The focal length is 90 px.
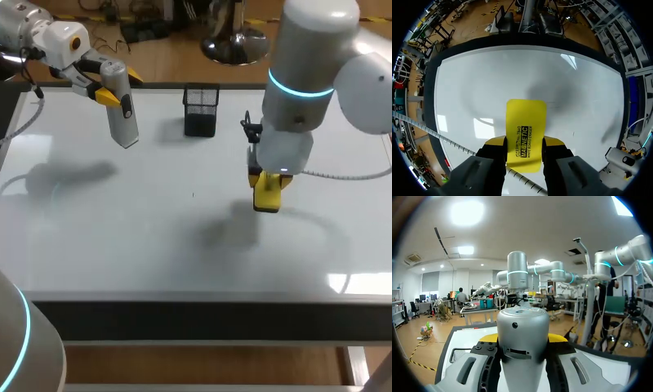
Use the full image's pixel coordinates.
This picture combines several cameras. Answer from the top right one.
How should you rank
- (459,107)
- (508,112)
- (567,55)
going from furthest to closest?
(567,55), (459,107), (508,112)

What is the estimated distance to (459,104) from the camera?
0.598ft

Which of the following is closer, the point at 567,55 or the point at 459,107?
the point at 459,107

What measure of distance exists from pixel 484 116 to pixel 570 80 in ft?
0.778

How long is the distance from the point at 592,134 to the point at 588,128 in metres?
0.040

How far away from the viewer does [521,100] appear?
93mm

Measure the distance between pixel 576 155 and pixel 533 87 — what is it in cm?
25.9

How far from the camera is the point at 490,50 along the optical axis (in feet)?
0.622

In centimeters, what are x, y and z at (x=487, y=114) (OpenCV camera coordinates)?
(-8.6, 3.5, 18.8)

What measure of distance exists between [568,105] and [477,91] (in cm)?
22.9

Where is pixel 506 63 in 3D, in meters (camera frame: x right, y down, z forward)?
(-0.043, -0.087, 0.192)

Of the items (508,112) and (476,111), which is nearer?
(508,112)

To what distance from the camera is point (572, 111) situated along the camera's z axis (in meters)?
0.202

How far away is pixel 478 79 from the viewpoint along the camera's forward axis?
18.8 centimetres

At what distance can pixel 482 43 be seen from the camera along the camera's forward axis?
0.191m

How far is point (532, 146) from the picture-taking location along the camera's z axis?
8.8 centimetres

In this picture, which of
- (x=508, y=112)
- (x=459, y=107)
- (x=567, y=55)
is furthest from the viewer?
(x=567, y=55)

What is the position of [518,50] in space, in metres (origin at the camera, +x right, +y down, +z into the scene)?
(-0.015, -0.127, 0.195)

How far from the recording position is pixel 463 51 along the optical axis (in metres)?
0.184

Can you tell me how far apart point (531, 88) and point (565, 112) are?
105mm

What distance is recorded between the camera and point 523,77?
0.639 ft

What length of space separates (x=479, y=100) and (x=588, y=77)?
1.041 ft

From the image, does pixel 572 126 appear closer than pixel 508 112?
No
